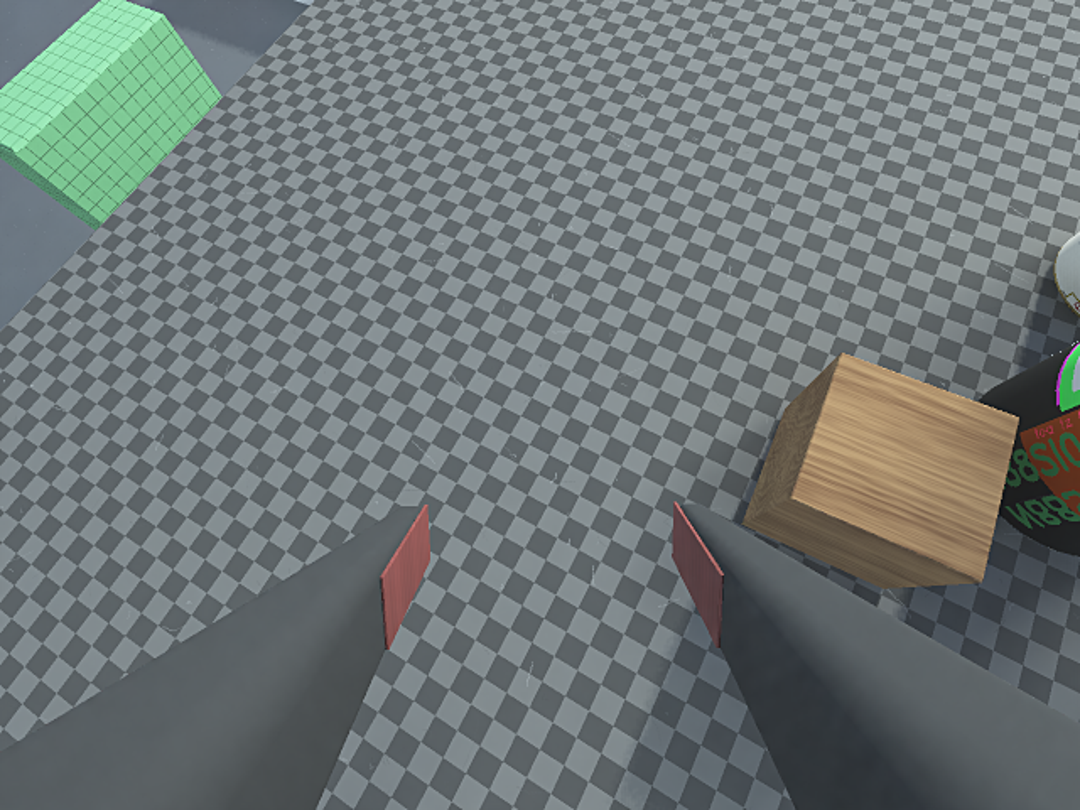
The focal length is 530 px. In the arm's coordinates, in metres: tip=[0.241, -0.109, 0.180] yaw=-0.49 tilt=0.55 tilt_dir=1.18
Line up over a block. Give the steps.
Block: pixel (886, 478)
Going straight down, the gripper lands at: (564, 561)
Gap right in the picture ~ 0.092 m
Gap up in the picture ~ 0.017 m
Picture right, in the arm's axes = (cos(yaw), sin(yaw)) = (cos(-0.49), sin(-0.49)) = (0.882, -0.471)
Picture up, in the arm's axes = (-sin(yaw), cos(yaw)) = (0.471, 0.882)
Move = gap right * picture right + gap up * picture up = 0.092 * (0.882, -0.471) + 0.017 * (0.471, 0.882) = (0.089, -0.028) m
Target = tip + move = (0.241, -0.109) + (0.089, -0.028) = (0.330, -0.137) m
Distance to move = sqrt(0.089**2 + (-0.028)**2) = 0.093 m
Lined up before moving (within 0.02 m)? 0.093 >= 0.02, so no
